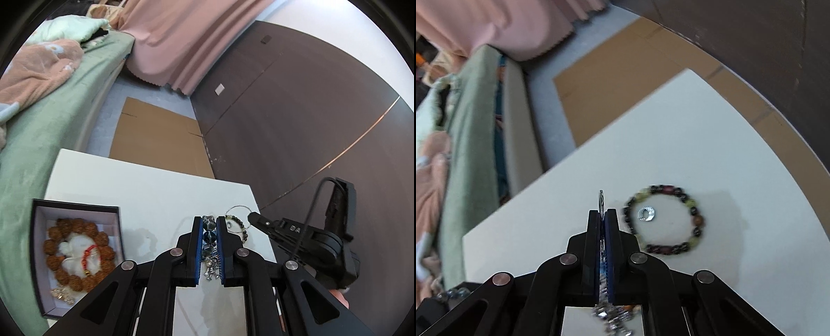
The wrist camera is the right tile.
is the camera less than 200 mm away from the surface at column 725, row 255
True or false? true
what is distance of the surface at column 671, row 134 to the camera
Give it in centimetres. around 19.1 cm
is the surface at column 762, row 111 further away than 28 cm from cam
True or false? true
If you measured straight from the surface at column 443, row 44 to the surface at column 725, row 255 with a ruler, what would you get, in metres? around 1.593 m
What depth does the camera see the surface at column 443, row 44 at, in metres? around 0.815 m
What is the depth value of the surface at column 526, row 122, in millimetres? around 855 mm
